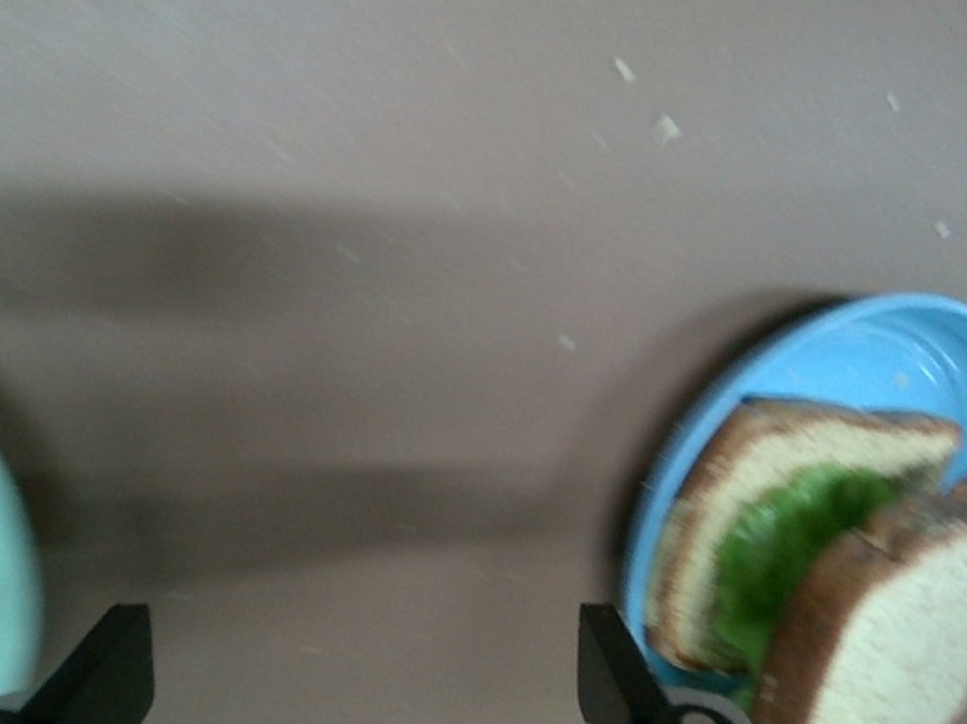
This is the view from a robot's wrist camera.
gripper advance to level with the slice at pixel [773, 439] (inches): 3.3
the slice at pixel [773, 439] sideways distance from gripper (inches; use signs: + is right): +5.2
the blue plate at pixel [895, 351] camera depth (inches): 11.3
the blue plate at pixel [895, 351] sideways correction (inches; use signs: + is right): +8.0
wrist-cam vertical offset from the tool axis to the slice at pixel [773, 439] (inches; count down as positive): -0.9
